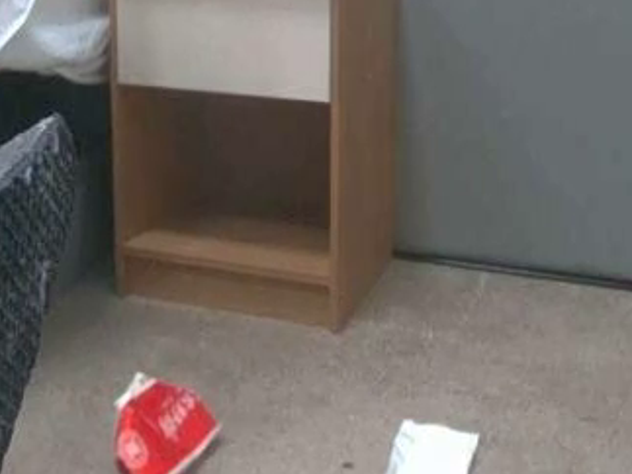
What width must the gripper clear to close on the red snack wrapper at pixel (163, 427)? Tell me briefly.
It measures about 0.110 m.
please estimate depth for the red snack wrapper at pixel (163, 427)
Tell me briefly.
Depth: 1.002 m.
